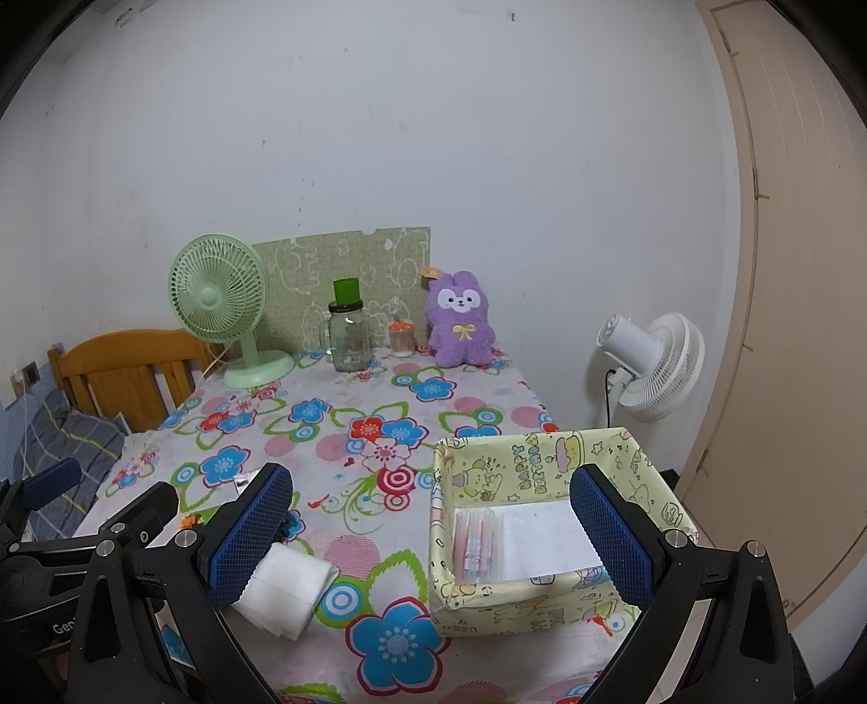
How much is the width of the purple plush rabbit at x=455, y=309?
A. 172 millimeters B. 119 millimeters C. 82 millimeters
B
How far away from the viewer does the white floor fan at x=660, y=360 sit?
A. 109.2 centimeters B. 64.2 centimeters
B
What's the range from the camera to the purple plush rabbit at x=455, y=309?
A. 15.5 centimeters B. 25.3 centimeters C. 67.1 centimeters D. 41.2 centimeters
C
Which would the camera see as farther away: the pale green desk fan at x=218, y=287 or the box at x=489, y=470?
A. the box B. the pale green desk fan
B
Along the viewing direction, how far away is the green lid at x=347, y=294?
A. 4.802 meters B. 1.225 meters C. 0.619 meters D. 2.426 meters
C
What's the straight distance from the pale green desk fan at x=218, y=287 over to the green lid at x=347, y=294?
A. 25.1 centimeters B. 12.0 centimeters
A
